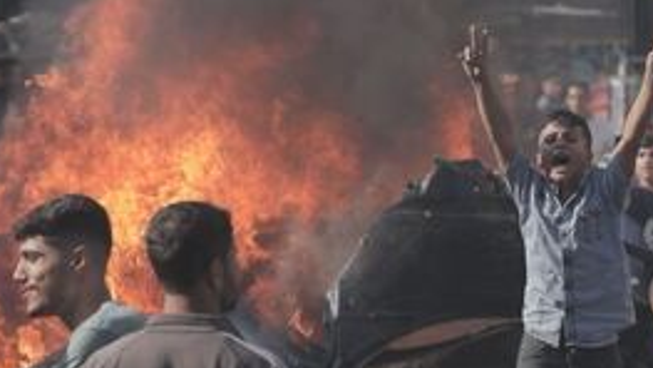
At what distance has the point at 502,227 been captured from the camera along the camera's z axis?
9374 millimetres

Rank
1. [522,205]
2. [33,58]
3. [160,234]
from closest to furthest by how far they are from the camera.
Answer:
[160,234] < [522,205] < [33,58]

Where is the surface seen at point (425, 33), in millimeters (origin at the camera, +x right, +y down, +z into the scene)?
(484, -733, 12515)

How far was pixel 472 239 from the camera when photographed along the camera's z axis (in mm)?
9308

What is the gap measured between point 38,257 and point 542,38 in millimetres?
14336

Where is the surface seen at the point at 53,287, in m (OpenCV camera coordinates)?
(-0.60, 0.23, 5.60)

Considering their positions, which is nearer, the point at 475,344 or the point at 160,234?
the point at 160,234

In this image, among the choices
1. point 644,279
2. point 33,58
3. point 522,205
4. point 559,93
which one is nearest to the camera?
point 522,205

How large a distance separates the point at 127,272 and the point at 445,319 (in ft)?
4.30

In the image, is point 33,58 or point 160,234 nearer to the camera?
point 160,234

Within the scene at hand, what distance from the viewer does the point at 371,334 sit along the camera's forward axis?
8.79m

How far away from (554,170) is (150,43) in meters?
3.78

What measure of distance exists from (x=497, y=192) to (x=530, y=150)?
5.81 metres

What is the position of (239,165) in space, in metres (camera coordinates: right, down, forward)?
(-0.38, -0.08, 11.04)

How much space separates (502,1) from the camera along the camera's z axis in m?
14.1

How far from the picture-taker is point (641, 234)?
1118 centimetres

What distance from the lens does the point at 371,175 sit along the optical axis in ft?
37.3

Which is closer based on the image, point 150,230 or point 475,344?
point 150,230

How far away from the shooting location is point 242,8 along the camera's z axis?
480 inches

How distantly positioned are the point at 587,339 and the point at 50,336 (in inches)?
78.8

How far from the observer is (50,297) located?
5.60m

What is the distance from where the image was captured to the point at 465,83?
1220 centimetres

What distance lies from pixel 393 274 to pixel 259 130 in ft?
8.30
